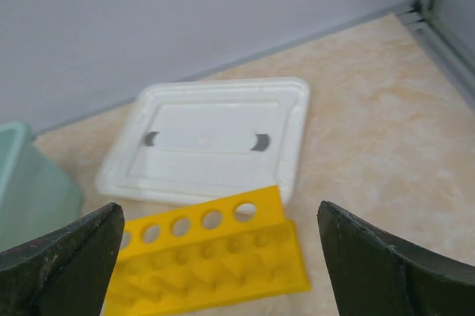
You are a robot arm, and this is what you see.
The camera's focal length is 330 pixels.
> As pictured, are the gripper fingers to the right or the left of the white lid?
right
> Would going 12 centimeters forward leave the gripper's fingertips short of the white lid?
Yes.
